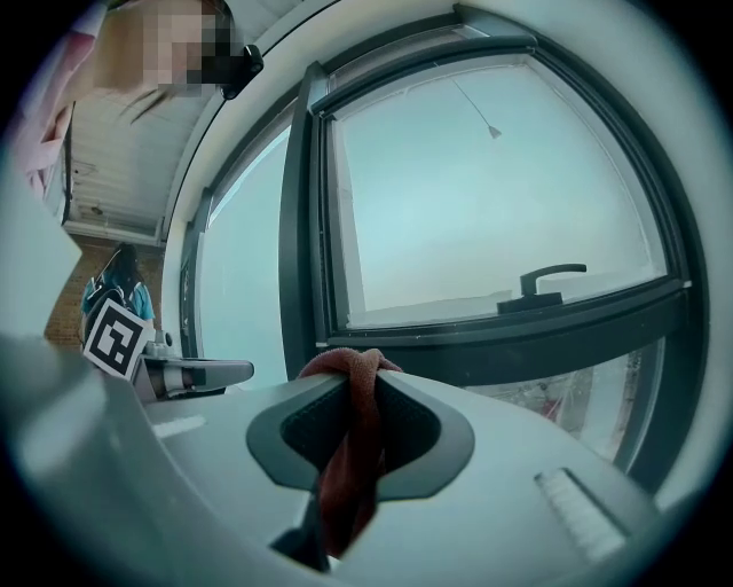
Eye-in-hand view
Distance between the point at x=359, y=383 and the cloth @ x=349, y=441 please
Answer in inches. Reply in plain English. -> The vector from the point at x=359, y=383 to the cloth @ x=349, y=441 has a length of 1.8 inches.
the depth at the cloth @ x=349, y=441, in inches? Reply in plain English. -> The cloth @ x=349, y=441 sits 3.5 inches from the camera.
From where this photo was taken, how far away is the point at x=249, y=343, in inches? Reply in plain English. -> The range from the camera to the point at x=249, y=343 is 27.2 inches.
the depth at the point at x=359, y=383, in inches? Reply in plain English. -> The picture puts the point at x=359, y=383 at a depth of 3.6 inches.
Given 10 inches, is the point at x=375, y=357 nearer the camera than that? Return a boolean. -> True
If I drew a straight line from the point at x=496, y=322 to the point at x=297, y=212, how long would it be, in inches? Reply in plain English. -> Measured in 3D, the distance from the point at x=496, y=322 to the point at x=297, y=212 is 18.6 inches.
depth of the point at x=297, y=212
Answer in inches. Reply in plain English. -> The distance from the camera to the point at x=297, y=212 comes out to 15.5 inches.
